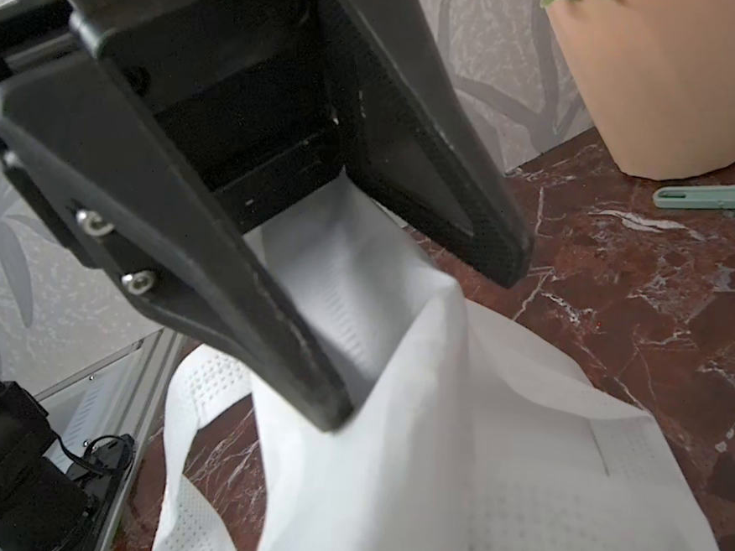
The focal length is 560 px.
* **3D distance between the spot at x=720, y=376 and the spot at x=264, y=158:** 308 millimeters
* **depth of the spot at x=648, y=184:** 510 millimeters
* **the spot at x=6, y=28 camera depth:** 125 millimeters
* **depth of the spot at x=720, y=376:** 324 millimeters
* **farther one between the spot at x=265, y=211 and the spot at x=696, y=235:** The spot at x=696, y=235
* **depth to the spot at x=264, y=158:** 158 millimeters
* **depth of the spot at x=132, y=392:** 708 millimeters
